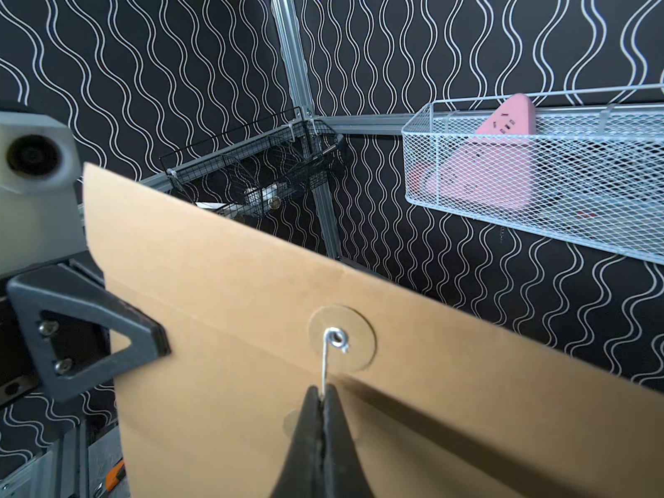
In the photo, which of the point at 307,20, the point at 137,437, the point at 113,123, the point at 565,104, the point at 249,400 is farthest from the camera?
the point at 307,20

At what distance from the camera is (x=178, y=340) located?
0.126 m

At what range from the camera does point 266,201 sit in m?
0.592

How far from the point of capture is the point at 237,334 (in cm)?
11.2

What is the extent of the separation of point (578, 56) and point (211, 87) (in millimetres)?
615

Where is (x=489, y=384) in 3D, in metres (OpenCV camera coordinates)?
(0.045, 0.036, 0.083)

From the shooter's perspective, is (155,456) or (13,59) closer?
(155,456)

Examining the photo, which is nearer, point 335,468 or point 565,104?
point 335,468

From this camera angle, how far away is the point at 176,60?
1.724 feet

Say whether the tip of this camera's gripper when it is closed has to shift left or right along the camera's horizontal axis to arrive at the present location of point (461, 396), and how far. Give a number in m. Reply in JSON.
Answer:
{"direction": "right", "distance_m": 0.041}

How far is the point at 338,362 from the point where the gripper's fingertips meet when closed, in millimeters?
13

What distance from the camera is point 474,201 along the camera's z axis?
37.1 centimetres

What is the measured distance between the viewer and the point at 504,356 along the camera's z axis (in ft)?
0.260

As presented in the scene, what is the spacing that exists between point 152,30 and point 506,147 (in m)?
0.613

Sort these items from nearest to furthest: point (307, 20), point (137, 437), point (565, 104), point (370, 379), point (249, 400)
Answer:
point (370, 379)
point (249, 400)
point (137, 437)
point (565, 104)
point (307, 20)

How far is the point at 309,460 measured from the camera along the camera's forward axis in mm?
65

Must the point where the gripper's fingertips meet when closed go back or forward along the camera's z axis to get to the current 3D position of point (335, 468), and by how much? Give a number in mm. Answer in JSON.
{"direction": "back", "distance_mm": 33}

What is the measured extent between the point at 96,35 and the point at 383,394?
65.3 cm

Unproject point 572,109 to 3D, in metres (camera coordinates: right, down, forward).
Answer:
(0.308, -0.167, 0.362)

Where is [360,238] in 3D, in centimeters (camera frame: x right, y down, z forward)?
(8.3, -3.1, 84.4)

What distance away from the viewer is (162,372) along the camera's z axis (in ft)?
0.458

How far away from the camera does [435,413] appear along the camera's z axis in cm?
9.2

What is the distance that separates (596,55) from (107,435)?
984 mm

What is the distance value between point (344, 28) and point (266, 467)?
0.673 meters

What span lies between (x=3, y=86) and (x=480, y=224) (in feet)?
2.636

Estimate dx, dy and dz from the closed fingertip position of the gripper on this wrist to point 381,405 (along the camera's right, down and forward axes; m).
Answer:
(0.019, 0.002, 0.002)

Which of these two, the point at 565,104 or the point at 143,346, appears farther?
the point at 565,104
